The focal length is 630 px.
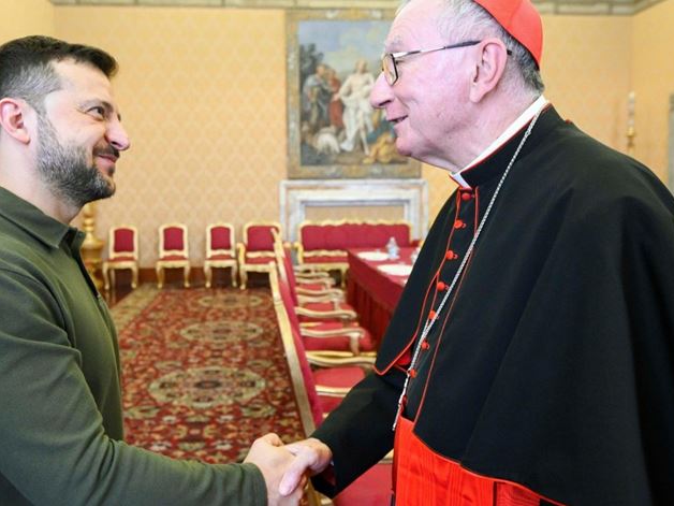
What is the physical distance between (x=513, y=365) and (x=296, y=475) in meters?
0.55

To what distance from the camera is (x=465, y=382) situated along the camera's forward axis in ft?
3.56

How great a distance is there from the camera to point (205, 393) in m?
4.62

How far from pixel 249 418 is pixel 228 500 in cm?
305

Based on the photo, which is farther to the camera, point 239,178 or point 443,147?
point 239,178

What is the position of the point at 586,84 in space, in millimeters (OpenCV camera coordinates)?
(4457, -3012, 11289)

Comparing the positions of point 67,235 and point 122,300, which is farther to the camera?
point 122,300

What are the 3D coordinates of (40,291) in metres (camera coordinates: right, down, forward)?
(-0.50, 0.06, 1.05)

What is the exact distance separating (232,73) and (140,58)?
60.3 inches

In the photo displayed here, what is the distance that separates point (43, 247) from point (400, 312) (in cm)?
83

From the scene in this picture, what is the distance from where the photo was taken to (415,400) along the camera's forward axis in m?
1.30

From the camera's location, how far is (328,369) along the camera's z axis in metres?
3.60

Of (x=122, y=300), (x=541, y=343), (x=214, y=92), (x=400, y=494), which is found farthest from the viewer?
(x=214, y=92)

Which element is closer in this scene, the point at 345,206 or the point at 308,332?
the point at 308,332

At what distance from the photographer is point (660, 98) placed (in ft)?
33.9

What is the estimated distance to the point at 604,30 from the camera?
11175mm

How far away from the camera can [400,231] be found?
1011 cm

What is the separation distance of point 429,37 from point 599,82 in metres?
11.3

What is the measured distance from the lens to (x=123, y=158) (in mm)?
10380

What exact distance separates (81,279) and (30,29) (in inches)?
376

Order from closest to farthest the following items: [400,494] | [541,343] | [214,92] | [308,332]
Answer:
1. [541,343]
2. [400,494]
3. [308,332]
4. [214,92]

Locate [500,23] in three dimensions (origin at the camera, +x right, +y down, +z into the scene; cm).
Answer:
(31, -44, 120)

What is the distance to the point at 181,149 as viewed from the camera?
10633mm
